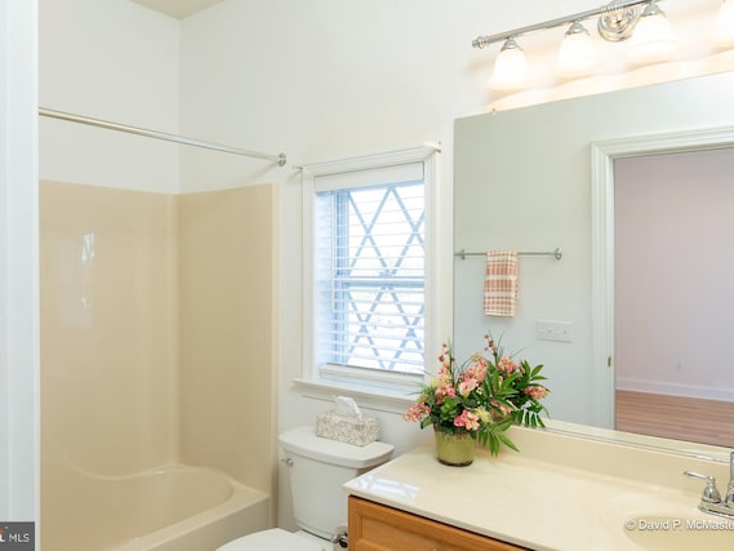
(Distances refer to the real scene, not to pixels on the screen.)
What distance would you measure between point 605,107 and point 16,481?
183 cm

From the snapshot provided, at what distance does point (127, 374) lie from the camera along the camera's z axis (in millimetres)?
2863

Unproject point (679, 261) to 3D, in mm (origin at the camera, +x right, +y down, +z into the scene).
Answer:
(944, -43, 1635)

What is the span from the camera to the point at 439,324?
2.06 metres

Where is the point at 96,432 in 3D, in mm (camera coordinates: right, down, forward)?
(-1391, 808, 2726)

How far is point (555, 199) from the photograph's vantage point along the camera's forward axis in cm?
184

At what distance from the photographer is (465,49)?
2002mm

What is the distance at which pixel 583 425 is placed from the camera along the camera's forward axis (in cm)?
178

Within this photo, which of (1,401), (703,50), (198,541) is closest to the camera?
(1,401)

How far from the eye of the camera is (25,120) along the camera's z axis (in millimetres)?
431

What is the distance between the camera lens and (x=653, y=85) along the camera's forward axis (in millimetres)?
1652

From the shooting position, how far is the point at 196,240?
9.76 feet

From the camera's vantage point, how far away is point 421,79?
83.0 inches

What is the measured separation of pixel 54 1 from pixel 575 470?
3.03 m

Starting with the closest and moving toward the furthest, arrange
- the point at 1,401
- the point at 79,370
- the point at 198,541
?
the point at 1,401 → the point at 198,541 → the point at 79,370

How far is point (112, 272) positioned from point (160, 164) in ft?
2.19

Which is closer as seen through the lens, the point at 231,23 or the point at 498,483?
the point at 498,483

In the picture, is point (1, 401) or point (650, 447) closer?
point (1, 401)

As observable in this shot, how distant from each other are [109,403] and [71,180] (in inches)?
45.6

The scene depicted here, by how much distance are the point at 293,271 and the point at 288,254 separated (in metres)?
0.09

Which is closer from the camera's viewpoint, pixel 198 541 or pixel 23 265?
pixel 23 265

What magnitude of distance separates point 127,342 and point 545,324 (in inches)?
85.3

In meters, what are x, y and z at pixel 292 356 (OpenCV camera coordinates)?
(-0.36, 0.39, 2.56)
